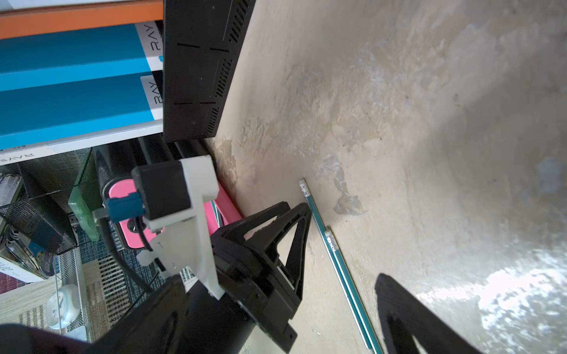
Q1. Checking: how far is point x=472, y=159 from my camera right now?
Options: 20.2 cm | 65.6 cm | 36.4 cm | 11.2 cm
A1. 11.2 cm

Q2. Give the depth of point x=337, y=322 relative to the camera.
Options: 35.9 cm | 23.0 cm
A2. 23.0 cm

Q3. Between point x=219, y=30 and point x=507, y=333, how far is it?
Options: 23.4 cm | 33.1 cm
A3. 33.1 cm

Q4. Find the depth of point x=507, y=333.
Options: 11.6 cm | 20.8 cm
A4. 11.6 cm

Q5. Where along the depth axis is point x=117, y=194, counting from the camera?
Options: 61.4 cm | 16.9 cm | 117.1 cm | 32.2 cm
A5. 32.2 cm

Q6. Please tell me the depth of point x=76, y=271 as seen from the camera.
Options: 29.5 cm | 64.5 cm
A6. 64.5 cm

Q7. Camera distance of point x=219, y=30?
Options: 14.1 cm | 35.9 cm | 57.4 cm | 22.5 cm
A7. 22.5 cm

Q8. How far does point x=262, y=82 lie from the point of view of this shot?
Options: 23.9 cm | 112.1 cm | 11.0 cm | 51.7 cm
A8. 23.9 cm

